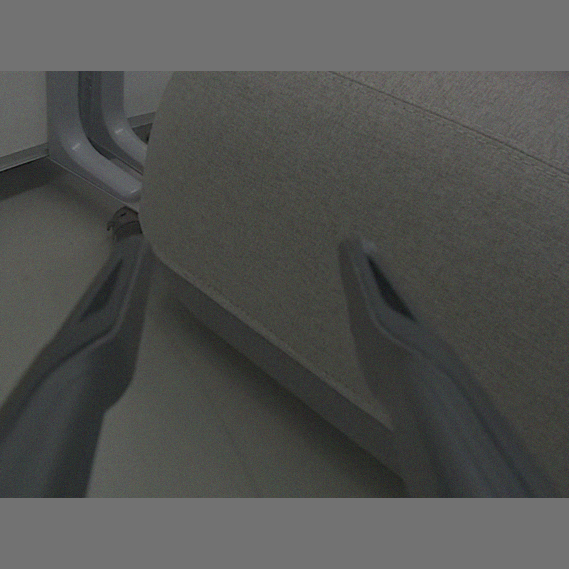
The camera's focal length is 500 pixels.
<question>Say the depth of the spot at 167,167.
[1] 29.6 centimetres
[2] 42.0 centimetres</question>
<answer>[2]</answer>
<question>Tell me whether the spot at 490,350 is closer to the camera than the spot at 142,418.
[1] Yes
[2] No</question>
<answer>[1]</answer>
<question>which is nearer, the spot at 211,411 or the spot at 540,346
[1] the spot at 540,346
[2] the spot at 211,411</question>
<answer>[1]</answer>
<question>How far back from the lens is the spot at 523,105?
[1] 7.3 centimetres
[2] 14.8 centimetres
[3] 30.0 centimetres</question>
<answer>[3]</answer>
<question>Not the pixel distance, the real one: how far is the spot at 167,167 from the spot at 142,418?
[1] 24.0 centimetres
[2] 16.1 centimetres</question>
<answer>[1]</answer>
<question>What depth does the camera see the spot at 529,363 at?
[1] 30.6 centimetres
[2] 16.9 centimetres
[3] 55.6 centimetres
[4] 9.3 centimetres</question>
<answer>[1]</answer>
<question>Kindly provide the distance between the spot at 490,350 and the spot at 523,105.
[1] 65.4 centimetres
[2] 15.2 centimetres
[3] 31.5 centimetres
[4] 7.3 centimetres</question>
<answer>[2]</answer>
